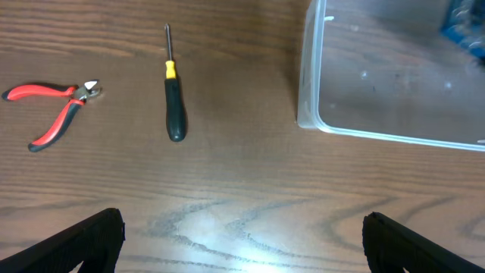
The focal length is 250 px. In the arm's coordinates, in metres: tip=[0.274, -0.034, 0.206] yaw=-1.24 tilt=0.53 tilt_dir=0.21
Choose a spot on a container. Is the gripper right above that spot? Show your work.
Container: at (392, 80)
Spot straight below the gripper: (230, 175)
Error right in the picture ≈ 0.217 m
Error up in the picture ≈ 0.129 m
Picture right, in the arm's axes = (cos(yaw), sin(yaw)) = (cos(-1.24), sin(-1.24)) = (0.325, -0.946)
Picture up, in the arm's axes = (-sin(yaw), cos(yaw)) = (0.946, 0.325)
Move = error right × picture right + error up × picture up = 0.217 × (0.325, -0.946) + 0.129 × (0.946, 0.325) = (0.193, -0.163) m
New position = tip + move = (0.274, -0.034) + (0.193, -0.163) = (0.467, -0.197) m
Distance to move = √(0.193² + (-0.163)²) = 0.253 m
Lined up (within 0.02 m)? 0.253 ≥ 0.02, so no
